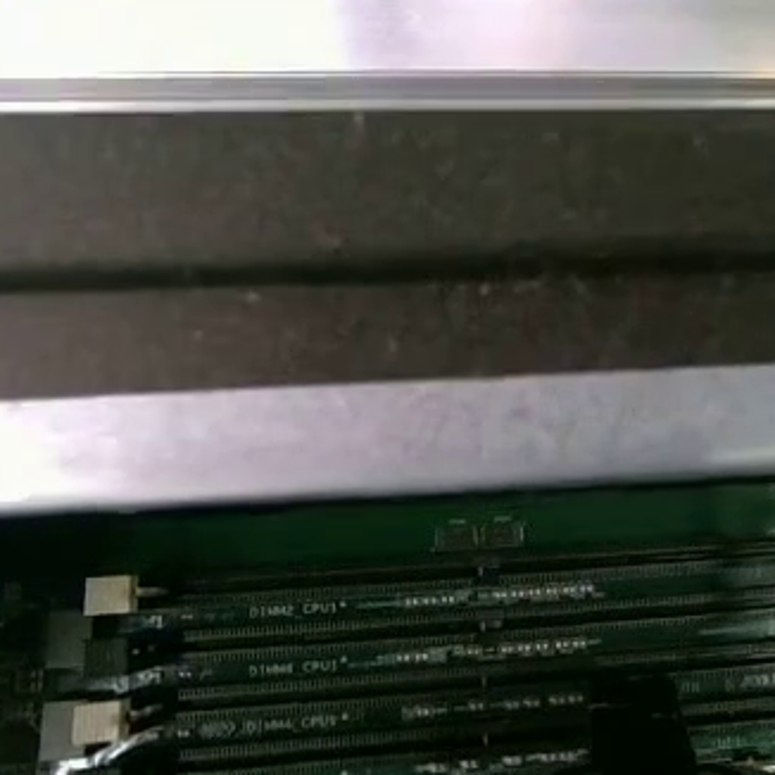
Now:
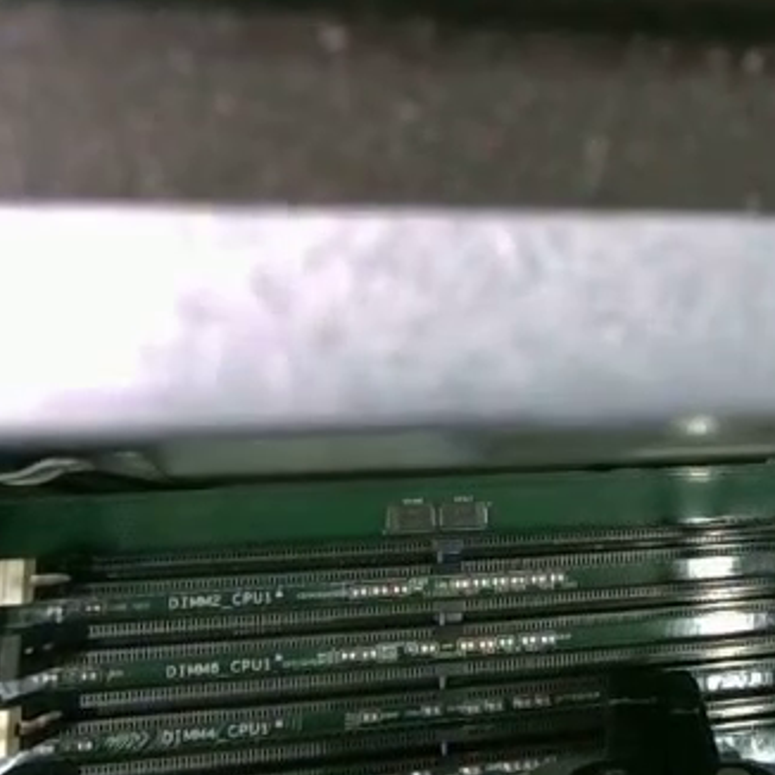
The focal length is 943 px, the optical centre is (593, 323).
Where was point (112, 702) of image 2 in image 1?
[205, 696]
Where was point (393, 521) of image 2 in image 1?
[440, 540]
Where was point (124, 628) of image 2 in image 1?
[213, 634]
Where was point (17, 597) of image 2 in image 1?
[125, 607]
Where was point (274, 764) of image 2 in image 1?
[340, 751]
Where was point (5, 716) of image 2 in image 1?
[118, 707]
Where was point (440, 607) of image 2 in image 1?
[482, 615]
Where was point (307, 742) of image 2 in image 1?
[367, 733]
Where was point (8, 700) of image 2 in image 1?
[120, 693]
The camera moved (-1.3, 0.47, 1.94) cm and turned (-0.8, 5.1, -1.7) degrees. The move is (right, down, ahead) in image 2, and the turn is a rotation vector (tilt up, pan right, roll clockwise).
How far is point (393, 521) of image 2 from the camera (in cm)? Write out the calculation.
Same point in image 1: (440, 540)
Lens distortion: small
Corrected for the turn = (440, 540) rotated by (0.8, -5.1, 1.7) degrees = (347, 524)
Shift in x = 347 - 393 = -46 px
Pixels from centre = 347 - 593 = -246 px
Depth = (focal length · move right - pixels from centre · move ahead) / shift = (943 · (-1.3) - (-246) · 1.94) / (-46) = (-1225.9 - (-477.24)) / (-46) = -748.66 / (-46) = 16.3 cm
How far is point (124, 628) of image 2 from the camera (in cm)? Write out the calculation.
Same point in image 1: (213, 634)
Lens distortion: small
Corrected for the turn = (213, 634) rotated by (0.8, -5.1, 1.7) degrees = (104, 619)
Shift in x = 104 - 124 = -20 px
Pixels from centre = 104 - 593 = -489 px
Depth = (focal length · move right - pixels from centre · move ahead) / shift = (943 · (-1.3) - (-489) · 1.94) / (-20) = (-1225.9 - (-948.66)) / (-20) = -277.24 / (-20) = 13.9 cm
